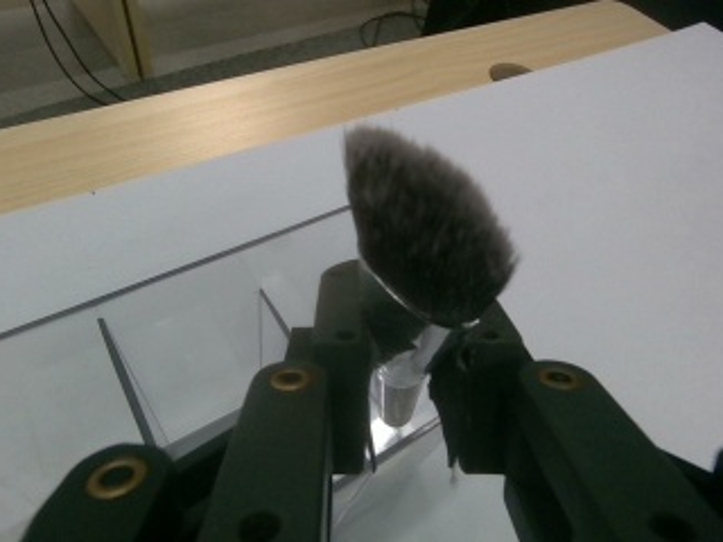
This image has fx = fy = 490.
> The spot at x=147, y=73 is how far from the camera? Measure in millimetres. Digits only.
1361
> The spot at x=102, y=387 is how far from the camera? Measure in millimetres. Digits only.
121
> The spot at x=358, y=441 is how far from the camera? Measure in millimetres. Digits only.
79
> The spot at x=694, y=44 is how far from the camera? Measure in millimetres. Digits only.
478
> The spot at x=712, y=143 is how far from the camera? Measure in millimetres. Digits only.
380
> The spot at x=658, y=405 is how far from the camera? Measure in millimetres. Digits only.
235
